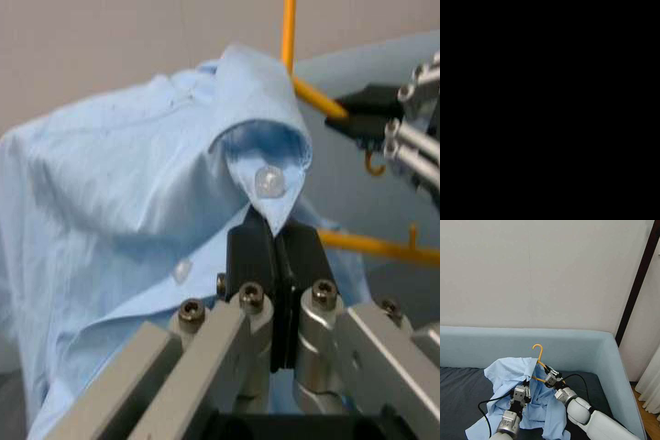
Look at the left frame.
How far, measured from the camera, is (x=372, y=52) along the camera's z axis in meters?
0.60

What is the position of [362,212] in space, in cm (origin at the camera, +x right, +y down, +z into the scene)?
(31.7, -1.3, 64.4)

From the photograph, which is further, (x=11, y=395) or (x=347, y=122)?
(x=11, y=395)

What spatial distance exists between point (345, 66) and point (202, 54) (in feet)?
0.99

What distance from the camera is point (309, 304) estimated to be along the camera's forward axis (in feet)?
0.31

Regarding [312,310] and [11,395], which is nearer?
[312,310]

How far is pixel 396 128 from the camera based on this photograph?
0.21m

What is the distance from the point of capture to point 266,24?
64.7cm

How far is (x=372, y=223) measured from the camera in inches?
25.68

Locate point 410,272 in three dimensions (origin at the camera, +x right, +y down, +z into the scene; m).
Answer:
(0.412, 0.084, 0.619)

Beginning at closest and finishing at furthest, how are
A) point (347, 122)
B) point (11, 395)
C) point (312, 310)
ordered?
point (312, 310) < point (347, 122) < point (11, 395)

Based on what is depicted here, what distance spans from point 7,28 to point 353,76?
0.69m

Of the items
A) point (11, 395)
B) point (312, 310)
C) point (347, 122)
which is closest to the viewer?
point (312, 310)

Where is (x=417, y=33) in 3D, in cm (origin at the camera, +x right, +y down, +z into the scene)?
(46.2, -32.7, 66.7)

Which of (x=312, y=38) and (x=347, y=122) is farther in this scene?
(x=312, y=38)

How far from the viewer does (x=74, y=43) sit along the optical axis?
63.2 cm

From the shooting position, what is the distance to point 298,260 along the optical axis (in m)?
0.11

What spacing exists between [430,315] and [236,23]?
22.72 inches

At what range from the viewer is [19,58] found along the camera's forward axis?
24.94 inches

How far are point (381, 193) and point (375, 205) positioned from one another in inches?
0.83

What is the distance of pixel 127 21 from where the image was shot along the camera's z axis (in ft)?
2.06

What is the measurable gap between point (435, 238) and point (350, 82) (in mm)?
355

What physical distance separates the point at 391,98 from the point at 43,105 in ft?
2.25
